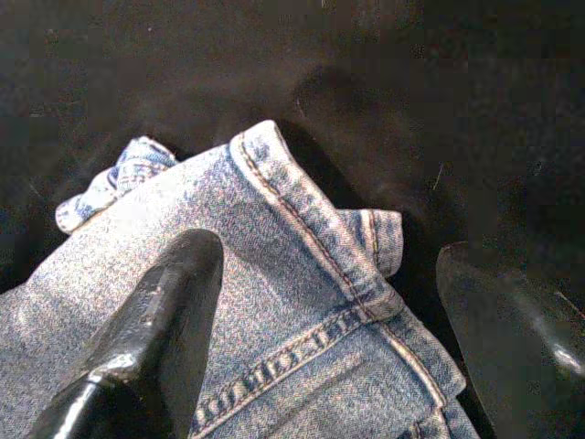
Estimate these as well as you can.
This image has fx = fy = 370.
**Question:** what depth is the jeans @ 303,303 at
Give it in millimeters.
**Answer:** around 120 mm

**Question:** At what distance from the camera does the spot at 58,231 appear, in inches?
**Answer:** around 5.4 in

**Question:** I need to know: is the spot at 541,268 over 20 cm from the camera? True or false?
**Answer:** false

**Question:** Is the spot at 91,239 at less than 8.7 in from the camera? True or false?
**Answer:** true

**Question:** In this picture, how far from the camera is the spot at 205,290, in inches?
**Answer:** around 3.1 in

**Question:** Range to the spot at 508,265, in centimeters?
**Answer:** around 7.8 cm

